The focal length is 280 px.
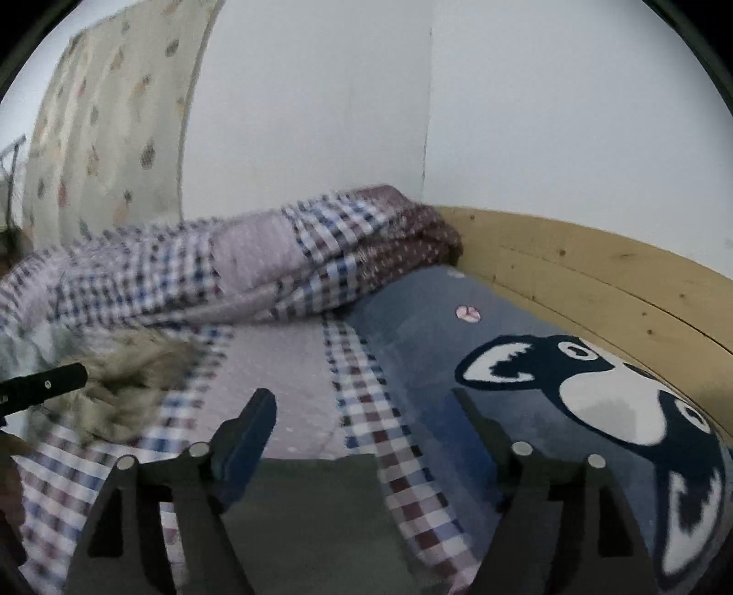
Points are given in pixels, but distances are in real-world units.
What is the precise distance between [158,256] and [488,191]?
99.1cm

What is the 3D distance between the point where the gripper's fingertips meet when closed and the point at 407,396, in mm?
359

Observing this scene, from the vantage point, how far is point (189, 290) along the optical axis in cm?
60.4

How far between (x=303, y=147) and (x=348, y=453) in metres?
1.097

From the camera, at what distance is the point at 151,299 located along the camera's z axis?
0.581m

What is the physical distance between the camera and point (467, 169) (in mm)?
841

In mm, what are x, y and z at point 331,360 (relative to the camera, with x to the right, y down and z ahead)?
(-68, 97, 635)

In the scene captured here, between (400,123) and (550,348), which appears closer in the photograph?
(550,348)

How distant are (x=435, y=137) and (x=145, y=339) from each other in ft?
4.162

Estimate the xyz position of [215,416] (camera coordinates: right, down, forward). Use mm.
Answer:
(-243, 164, 402)

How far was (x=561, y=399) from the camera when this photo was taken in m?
0.257

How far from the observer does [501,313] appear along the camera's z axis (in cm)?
51.2

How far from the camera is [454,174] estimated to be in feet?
3.045

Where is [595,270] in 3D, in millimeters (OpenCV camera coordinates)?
(444, -90, 392)

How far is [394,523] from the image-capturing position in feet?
0.877

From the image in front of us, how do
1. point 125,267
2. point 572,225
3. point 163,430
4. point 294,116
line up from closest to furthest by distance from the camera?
point 163,430
point 572,225
point 125,267
point 294,116

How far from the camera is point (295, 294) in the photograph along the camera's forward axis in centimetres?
71.4

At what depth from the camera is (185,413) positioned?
38.8 centimetres

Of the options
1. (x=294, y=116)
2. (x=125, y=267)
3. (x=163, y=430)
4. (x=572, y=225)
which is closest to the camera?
(x=163, y=430)

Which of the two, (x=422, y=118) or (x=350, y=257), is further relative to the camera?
(x=422, y=118)

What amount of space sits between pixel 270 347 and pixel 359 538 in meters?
0.491

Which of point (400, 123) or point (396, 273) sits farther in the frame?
point (400, 123)

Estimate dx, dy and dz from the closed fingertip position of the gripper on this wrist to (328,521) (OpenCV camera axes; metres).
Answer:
(-0.039, 0.198, 0.133)

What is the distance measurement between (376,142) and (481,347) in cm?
101.9

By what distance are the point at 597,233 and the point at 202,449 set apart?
24.53 inches

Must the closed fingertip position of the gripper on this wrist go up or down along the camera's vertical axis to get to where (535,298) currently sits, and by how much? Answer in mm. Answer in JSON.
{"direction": "up", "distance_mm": 81}

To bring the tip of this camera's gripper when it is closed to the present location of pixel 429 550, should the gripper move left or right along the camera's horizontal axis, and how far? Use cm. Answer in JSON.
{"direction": "right", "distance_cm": 7.8}
